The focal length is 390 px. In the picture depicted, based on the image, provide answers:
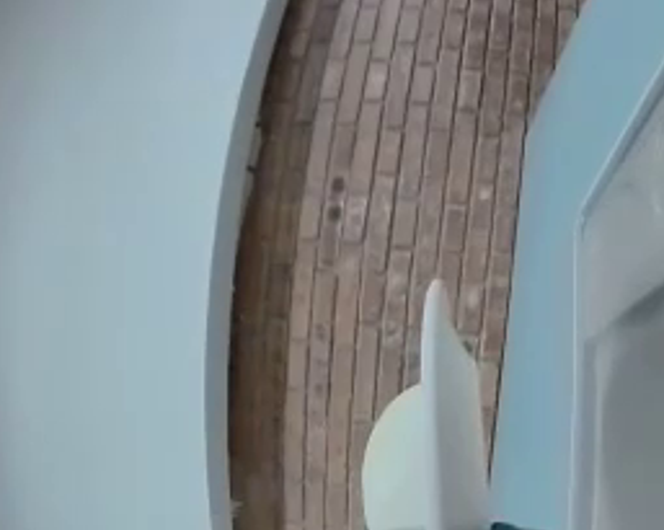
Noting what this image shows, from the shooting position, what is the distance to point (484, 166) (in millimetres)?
894

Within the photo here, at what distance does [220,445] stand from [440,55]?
1127 millimetres

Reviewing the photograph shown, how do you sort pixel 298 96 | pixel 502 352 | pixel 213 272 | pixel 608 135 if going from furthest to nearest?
pixel 298 96, pixel 213 272, pixel 502 352, pixel 608 135

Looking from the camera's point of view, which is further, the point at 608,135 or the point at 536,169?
the point at 536,169

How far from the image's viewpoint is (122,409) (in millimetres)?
984

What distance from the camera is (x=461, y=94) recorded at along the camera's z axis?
93.2 cm

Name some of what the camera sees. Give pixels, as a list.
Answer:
- plate (458, 440)

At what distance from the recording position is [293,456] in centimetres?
97.1

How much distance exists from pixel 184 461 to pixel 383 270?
674mm

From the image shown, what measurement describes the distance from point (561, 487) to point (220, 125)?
0.989 meters

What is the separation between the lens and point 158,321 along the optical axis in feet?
3.156

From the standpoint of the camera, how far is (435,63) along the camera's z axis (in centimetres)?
96.3

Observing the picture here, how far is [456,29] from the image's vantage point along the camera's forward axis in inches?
37.69

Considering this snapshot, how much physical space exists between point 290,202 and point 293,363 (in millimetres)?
401

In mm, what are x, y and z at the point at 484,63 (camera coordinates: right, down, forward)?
(354, -536, 923)

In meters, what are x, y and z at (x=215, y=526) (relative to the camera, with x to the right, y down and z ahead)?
(-0.336, 0.630, 0.892)

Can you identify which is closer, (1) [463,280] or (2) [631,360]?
(2) [631,360]

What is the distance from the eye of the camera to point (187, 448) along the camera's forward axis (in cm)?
91.5
